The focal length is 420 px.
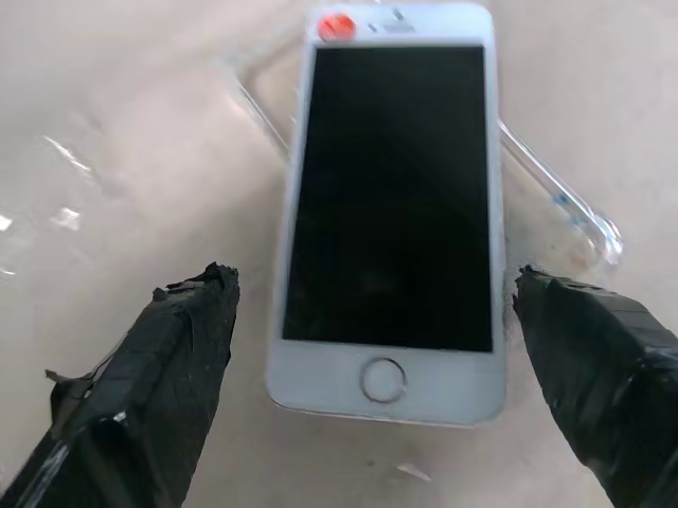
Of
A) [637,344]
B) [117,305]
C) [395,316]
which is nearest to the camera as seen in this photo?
[637,344]

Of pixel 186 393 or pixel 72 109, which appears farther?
pixel 72 109

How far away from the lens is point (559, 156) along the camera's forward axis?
12.3 centimetres

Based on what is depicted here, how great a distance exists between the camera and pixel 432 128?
114 mm

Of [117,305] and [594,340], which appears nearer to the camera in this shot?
[594,340]

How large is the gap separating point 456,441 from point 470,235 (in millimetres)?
52

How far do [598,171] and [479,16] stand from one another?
0.057 meters

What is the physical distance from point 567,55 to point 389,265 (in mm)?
94

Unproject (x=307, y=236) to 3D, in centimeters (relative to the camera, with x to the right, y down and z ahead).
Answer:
(-0.7, -0.4, 10.6)

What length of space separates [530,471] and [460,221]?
0.205ft

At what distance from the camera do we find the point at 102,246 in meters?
0.130

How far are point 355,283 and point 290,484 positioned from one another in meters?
0.050

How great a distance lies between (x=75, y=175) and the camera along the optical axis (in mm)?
137

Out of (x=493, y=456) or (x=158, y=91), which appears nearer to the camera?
(x=493, y=456)

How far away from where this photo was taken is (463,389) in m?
0.095

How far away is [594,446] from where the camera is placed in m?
0.069

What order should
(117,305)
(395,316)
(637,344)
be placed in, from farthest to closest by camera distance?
(117,305)
(395,316)
(637,344)

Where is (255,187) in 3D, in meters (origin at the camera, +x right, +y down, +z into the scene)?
(-0.025, -0.020, 0.130)

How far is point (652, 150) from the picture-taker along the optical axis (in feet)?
0.399

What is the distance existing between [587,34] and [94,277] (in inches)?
6.85

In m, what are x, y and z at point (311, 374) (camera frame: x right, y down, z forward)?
(-0.005, 0.028, 0.098)

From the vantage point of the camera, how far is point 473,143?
0.112 m

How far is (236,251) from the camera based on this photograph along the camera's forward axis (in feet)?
0.411
